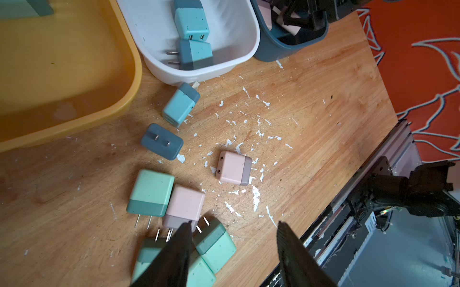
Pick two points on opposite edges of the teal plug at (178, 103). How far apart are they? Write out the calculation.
Real size ≈ 2.7 cm
Edges: (171, 98), (190, 111)
Size in pixels = √((190 − 171)² + (111 − 98)²) = 23 px
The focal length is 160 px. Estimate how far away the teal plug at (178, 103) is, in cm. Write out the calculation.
Depth = focal length × real size ÷ size in pixels = 160 × 2.7 ÷ 23 = 18.8 cm
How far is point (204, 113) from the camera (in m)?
0.25
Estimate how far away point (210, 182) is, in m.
0.24
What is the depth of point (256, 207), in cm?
26.8
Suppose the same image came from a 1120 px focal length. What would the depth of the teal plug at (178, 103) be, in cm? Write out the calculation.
Depth = focal length × real size ÷ size in pixels = 1120 × 2.7 ÷ 23 = 131.5 cm
